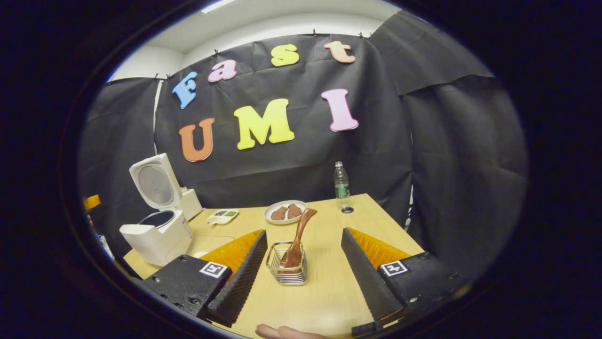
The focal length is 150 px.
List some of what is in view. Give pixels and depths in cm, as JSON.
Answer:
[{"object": "chopstick holder", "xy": [287, 271], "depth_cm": 23.1}]

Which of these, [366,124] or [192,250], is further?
[366,124]

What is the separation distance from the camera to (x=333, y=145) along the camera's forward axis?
2.617 ft

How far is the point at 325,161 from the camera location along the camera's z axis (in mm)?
817

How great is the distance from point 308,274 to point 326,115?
80.8 cm

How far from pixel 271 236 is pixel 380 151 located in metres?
0.764

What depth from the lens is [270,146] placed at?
2.711 ft

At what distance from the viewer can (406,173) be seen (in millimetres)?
794

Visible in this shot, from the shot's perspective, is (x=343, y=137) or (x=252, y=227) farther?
(x=343, y=137)

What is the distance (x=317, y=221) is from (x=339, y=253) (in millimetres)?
206

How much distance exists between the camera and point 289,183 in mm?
843

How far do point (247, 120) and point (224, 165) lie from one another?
13.53 inches

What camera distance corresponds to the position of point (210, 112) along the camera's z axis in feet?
2.592

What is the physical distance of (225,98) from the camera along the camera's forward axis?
778 mm

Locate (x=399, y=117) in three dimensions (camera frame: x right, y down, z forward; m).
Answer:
(0.612, -0.393, 0.740)

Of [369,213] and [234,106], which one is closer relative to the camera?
[369,213]

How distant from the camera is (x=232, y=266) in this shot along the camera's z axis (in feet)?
0.249

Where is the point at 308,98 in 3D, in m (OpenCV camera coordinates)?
(0.041, -0.486, 0.772)
